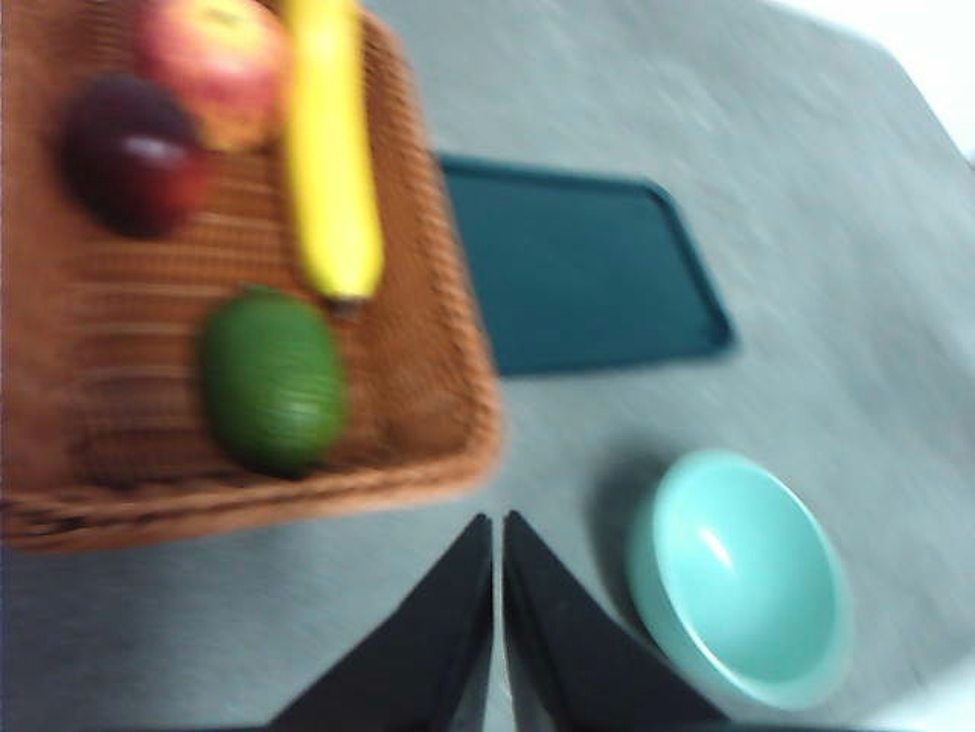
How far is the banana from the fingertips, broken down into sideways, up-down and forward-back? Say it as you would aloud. eighty-five millimetres left / fifty millimetres up / two hundred sixty-four millimetres forward
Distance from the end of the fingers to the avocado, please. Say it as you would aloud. one hundred seventy-four millimetres
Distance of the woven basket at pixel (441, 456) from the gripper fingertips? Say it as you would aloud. one hundred seventy-five millimetres
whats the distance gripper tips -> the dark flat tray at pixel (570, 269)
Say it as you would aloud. three hundred sixty-eight millimetres
